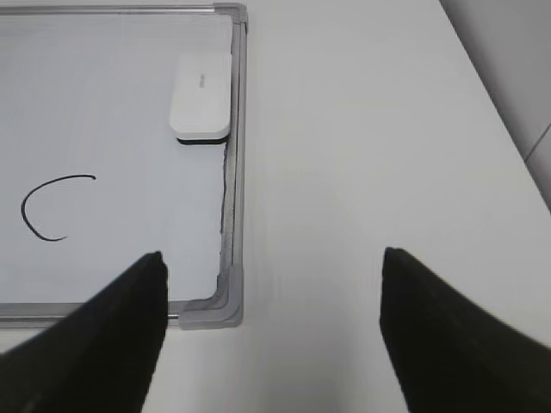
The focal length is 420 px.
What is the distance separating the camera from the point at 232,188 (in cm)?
40.6

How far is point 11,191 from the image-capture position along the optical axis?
0.403 meters

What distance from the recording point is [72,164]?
16.69 inches

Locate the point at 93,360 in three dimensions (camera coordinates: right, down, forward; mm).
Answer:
(-31, 29, 72)

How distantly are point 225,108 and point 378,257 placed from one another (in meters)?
0.214

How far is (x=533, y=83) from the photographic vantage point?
1.500ft

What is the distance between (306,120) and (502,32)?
0.261 meters

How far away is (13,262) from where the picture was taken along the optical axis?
36.0 centimetres

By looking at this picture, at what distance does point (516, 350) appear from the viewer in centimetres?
7.3

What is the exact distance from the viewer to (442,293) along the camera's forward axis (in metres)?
0.094

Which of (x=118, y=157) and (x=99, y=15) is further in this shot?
(x=99, y=15)

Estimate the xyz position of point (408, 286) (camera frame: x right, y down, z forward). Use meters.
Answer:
(0.031, 0.023, 0.101)

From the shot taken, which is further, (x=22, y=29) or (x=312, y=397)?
(x=22, y=29)

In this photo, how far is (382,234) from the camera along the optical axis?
390 mm

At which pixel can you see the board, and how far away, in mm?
(104, 103), 477 mm

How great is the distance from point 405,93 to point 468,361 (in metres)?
0.469

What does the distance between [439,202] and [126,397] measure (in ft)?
1.228

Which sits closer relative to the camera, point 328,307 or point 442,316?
point 442,316

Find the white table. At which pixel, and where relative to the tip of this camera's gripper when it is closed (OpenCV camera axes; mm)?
(362, 155), offset (91, -63, 325)
